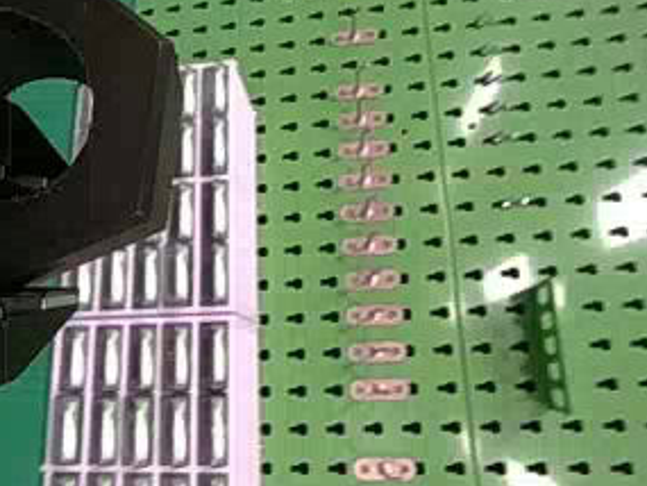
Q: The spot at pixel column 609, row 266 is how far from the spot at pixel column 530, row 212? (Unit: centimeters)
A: 12.2 cm
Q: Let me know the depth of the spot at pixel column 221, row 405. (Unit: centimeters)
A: 52.1 cm
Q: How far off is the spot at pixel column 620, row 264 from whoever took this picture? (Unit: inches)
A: 27.1 in
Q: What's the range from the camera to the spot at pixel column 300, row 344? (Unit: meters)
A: 0.685 m
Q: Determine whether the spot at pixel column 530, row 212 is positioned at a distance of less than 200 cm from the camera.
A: yep
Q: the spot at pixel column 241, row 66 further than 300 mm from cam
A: yep
